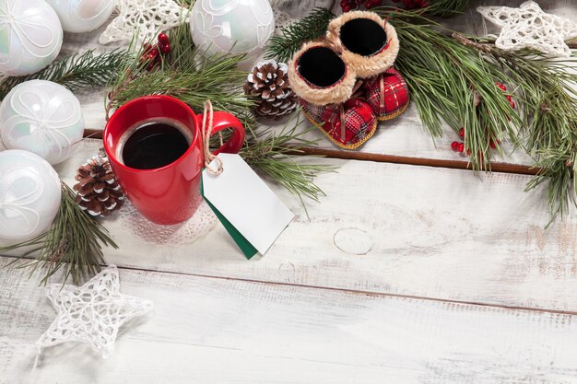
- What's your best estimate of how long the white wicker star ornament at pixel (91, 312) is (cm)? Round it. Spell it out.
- ten centimetres
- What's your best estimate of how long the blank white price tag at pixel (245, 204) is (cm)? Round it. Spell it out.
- nine centimetres
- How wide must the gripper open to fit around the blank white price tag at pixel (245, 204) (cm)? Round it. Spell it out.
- five centimetres
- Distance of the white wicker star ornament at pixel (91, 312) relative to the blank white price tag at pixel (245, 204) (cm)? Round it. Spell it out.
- sixteen centimetres
